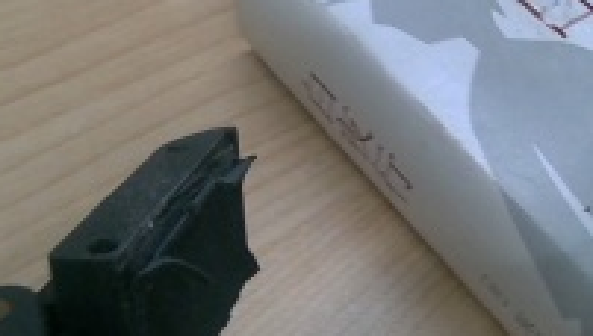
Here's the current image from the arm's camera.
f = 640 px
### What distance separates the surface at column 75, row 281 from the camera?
Around 7.0 centimeters.

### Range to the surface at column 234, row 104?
Around 17.6 centimeters.

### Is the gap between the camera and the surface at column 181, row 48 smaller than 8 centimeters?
No.

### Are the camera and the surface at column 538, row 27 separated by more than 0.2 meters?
No.

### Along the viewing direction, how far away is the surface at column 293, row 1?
Around 14.8 centimeters.

